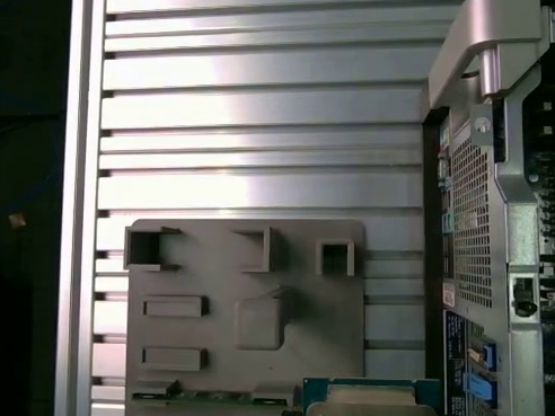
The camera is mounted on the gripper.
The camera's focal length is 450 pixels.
**What margin of depth does pixel (21, 41) have over pixel (192, 362)?**
109.5 cm

**camera to pixel (253, 235) distance pls**
40.5 cm

**what depth is pixel (11, 28) at**
150.1 cm

**For this image, determine the depth of pixel (130, 327).**
41.9 cm

**I'm trying to tell which is farther from the camera, pixel (446, 69) or pixel (346, 156).**
pixel (346, 156)

**Estimate how far pixel (21, 41) lies from pixel (11, 28) in the physical scene.**
5.7 cm

